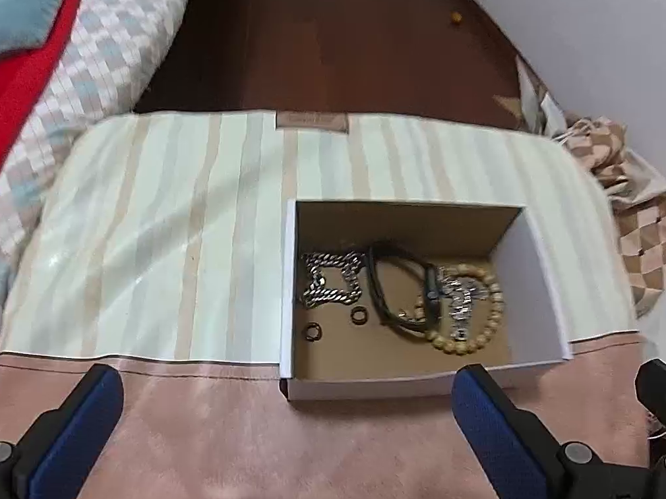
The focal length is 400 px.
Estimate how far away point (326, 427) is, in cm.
25.7
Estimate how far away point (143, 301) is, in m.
0.305
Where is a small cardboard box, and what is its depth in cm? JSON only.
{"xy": [357, 362], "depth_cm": 28.1}
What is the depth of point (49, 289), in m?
0.308
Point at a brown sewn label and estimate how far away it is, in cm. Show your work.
Location: (324, 121)
Endpoints: (275, 120), (348, 123)
Span in pixels = sqrt((348 - 275)^2 + (123 - 120)^2) = 73 px
Real span: about 7.5 cm
Distance from the camera = focal length * real span / span in pixels = 400 * 7.5 / 73 = 41.1 cm
